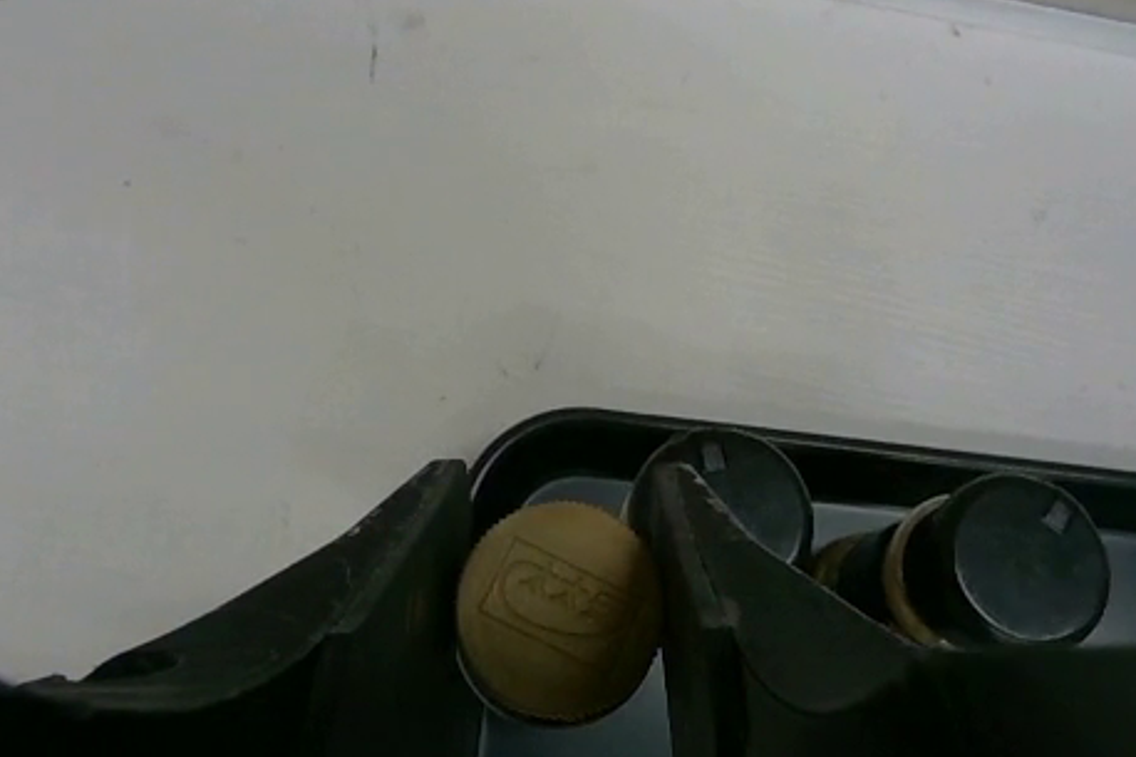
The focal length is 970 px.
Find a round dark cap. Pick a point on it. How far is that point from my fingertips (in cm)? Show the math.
Where the fingertips would meet: at (557, 486), depth ≈ 14.9 cm
Round dark cap: at (1018, 549), depth ≈ 21.4 cm
Forward = object depth - fingertip depth = 21.4 - 14.9 = 6.5 cm
Right of the fingertips ≈ 10.0 cm
Down from the fingertips ≈ 2.2 cm
Total distance = √(forward² + right² + down²) = √(6.5² + 10.0² + 2.2²) = 12.1 cm
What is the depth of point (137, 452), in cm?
31.2
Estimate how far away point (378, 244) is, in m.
0.340
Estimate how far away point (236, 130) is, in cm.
34.9
